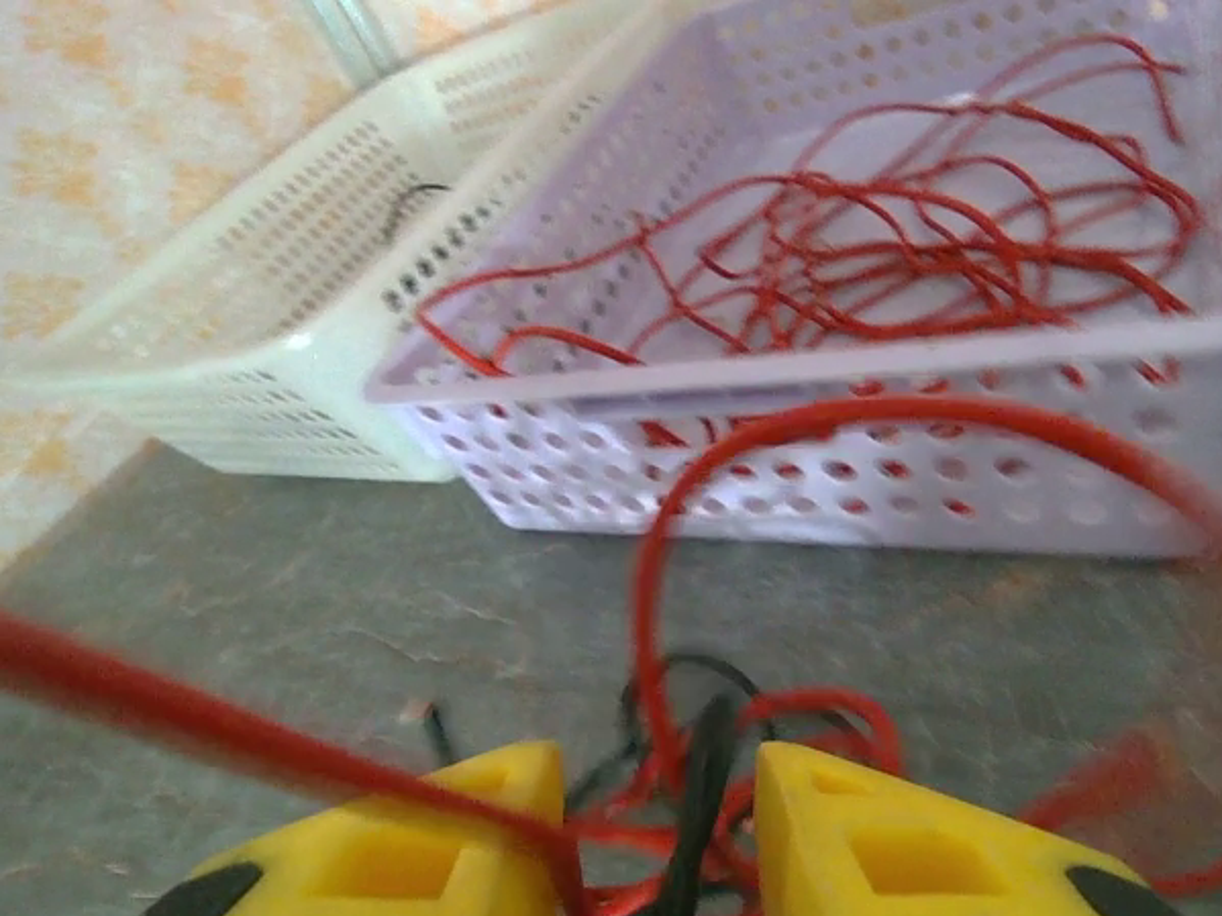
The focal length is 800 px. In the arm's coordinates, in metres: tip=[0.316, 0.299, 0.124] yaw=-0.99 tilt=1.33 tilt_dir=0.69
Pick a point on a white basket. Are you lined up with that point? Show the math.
White basket: pixel (251, 398)
Spot straight below the gripper: below the image
Offset right in the image ≈ -0.176 m
Offset up in the image ≈ 0.199 m
Image right, in the arm's axes = (cos(yaw), sin(yaw)) = (cos(-0.99), sin(-0.99)) = (0.549, -0.836)
Image up, in the arm's axes = (-sin(yaw), cos(yaw)) = (0.836, 0.549)
Move = offset right × image right + offset up × image up = -0.176 × (0.549, -0.836) + 0.199 × (0.836, 0.549) = (0.070, 0.256) m
New position = tip + move = (0.316, 0.299) + (0.070, 0.256) = (0.386, 0.555) m
Distance to move = √(0.070² + 0.256²) = 0.265 m
Lined up (within 0.02 m)? 0.265 ≥ 0.02, so no
